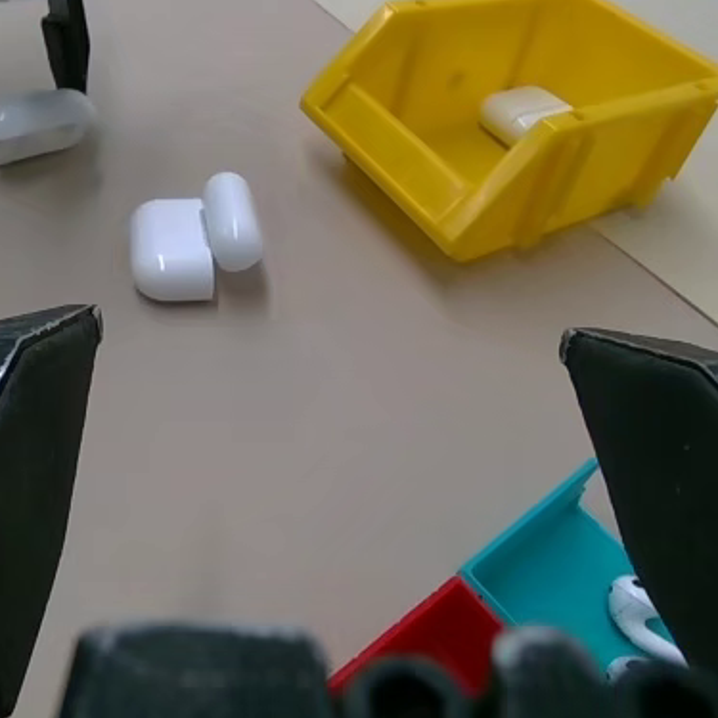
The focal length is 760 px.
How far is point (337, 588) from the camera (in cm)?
21.3
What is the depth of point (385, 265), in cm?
31.9
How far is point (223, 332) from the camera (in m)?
0.280
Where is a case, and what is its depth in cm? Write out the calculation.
Location: (29, 121)
Endpoints: (22, 94), (38, 155)
Span in the image = √((38 - 22)² + (155 - 94)²) = 63 px
Real span ≈ 2.7 cm
Distance = focal length × real span / span in the image = 760 × 2.7 / 63 = 32.6 cm
